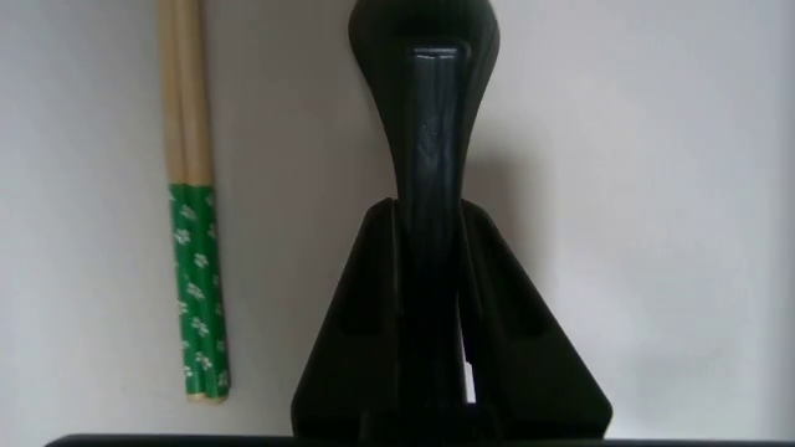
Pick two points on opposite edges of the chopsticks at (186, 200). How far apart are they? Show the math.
Real span ≈ 1.4 cm
Endpoints: (171, 202), (215, 199)
Span in the image = √((215 - 171)² + (202 - 199)²) = 44 px
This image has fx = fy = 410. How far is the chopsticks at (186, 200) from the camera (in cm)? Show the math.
Depth = focal length × real span / span in the image = 410 × 1.4 / 44 = 13.0 cm
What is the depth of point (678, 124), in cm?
14.2
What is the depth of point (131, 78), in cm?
14.0
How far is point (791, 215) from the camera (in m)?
0.15
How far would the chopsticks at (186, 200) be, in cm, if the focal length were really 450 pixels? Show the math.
Depth = focal length × real span / span in the image = 450 × 1.4 / 44 = 14.3 cm
